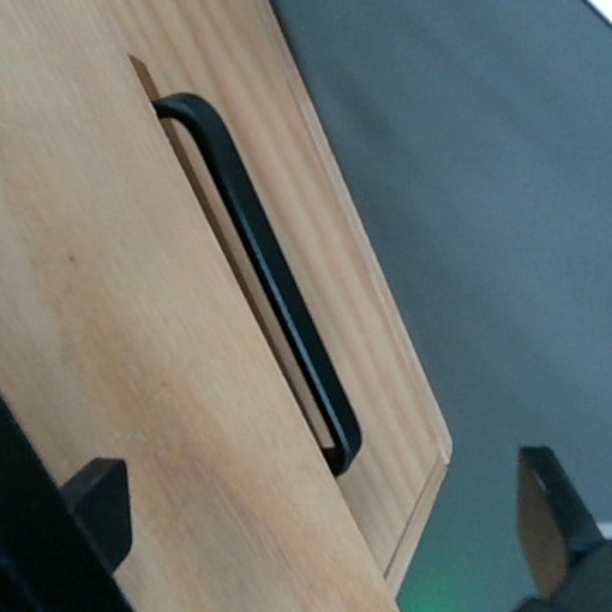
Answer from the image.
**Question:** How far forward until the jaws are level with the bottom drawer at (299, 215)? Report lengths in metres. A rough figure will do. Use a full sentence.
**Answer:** In the gripper's forward direction, the gap from the tips to the bottom drawer at (299, 215) measures 0.18 metres.

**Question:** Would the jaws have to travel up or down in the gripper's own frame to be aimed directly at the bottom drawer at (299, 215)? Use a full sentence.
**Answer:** In the tool frame, the vertical direction toward the bottom drawer at (299, 215) is up.

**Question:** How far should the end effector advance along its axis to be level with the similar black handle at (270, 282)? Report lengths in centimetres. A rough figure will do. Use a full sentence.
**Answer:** The similar black handle at (270, 282) lies ahead of the gripper tips, along the gripper axis, by 9 centimetres.

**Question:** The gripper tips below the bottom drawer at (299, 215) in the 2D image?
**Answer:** Yes.

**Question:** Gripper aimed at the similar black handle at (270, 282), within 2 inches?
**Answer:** Yes

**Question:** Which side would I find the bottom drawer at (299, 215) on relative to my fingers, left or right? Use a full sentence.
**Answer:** To center on the bottom drawer at (299, 215), the arm must translate left.

